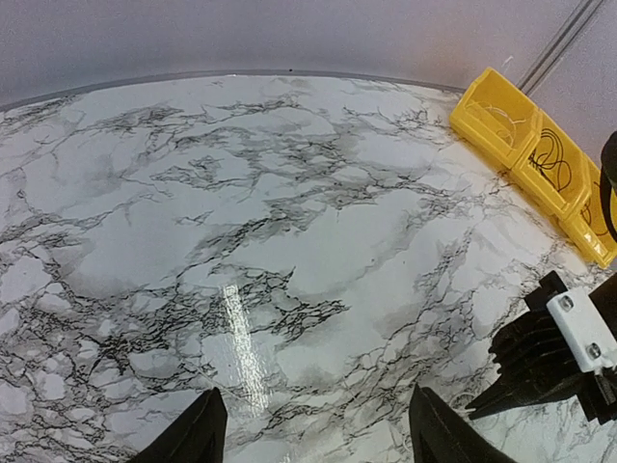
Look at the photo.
The image puts the spot at pixel (x=147, y=352) at a depth of 21.4 cm.
Judging by eye, the spot at pixel (x=456, y=160) is 41.9 cm from the camera.
From where the picture was taken, the spot at pixel (x=351, y=332) is about 26.5 cm away.
Straight-line distance, the spot at pixel (x=270, y=158) to the spot at pixel (x=456, y=160): 26.1 cm.
In camera coordinates, the spot at pixel (x=508, y=128) has a depth of 45.8 cm.
